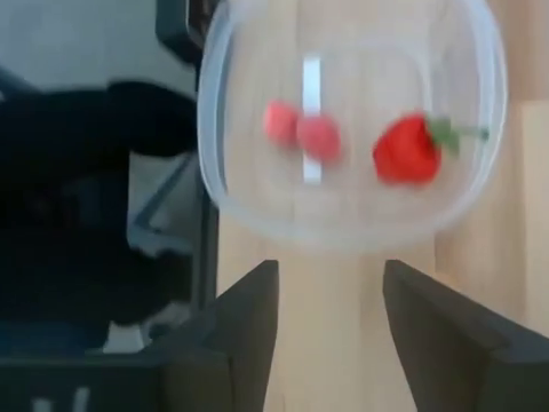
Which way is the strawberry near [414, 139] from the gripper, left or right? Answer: Right
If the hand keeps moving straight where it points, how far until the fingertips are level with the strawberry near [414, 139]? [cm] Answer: 11.0 centimeters
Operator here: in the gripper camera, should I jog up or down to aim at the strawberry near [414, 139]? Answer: Up
